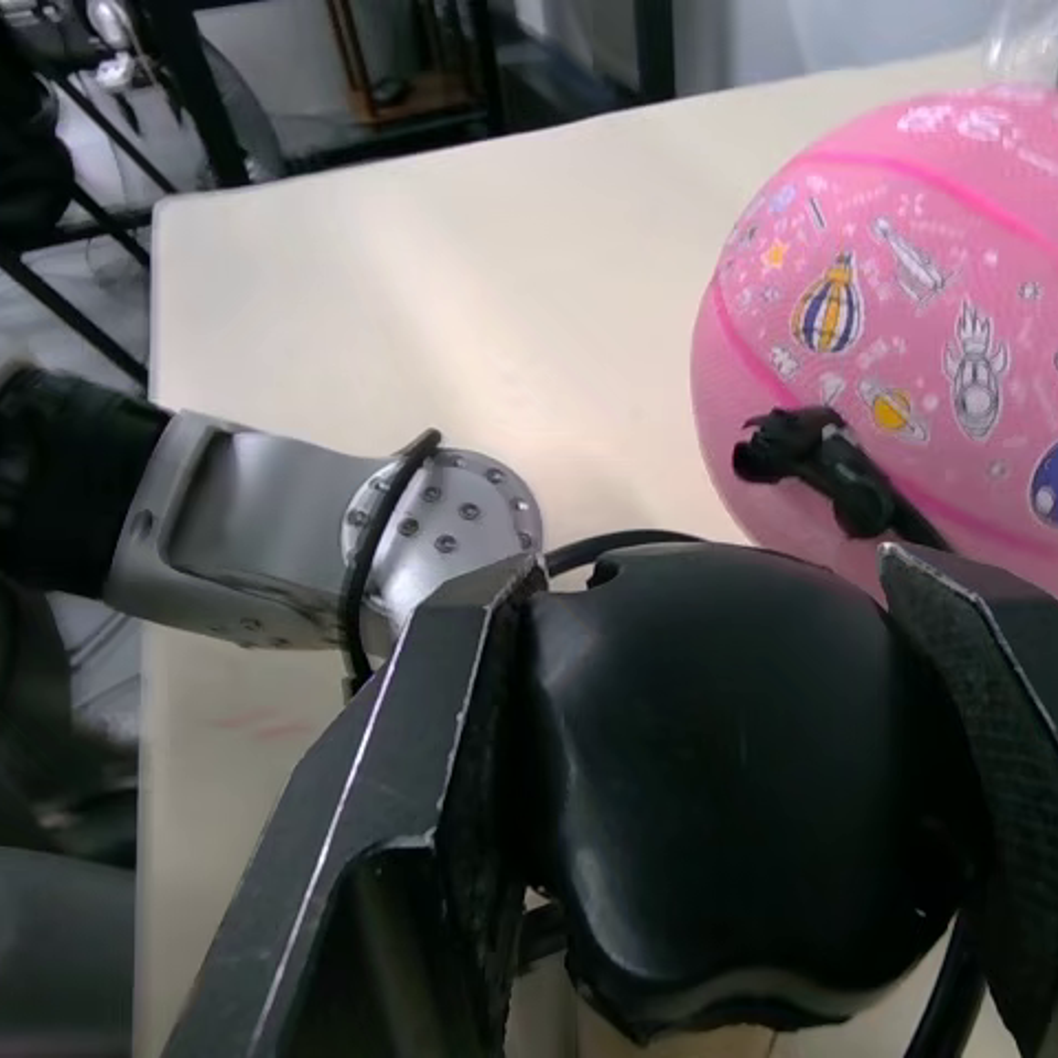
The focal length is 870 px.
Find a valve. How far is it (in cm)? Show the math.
Location: (794, 455)
Edge pixels: (747, 422), (925, 518)
Apparent span = sqrt((925 - 747)^2 + (518 - 422)^2) = 202 px
Physical span ≈ 4.9 cm
Distance = focal length * physical span / apparent span = 870 * 4.9 / 202 = 21.1 cm
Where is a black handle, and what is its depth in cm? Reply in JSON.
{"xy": [730, 792], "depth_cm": 6.7}
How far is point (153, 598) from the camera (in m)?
0.239
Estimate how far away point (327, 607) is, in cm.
24.7
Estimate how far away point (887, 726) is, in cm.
7.3
